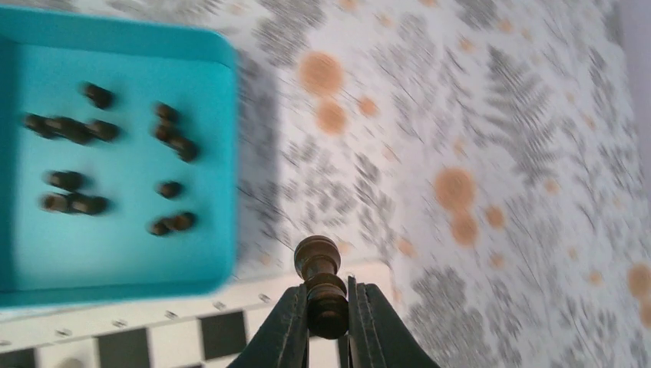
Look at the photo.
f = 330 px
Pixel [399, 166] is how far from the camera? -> 31.7 cm.
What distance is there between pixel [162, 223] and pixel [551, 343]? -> 40.1 cm.
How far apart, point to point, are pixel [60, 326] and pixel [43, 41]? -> 21.3 cm.
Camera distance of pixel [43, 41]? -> 24.3 cm.
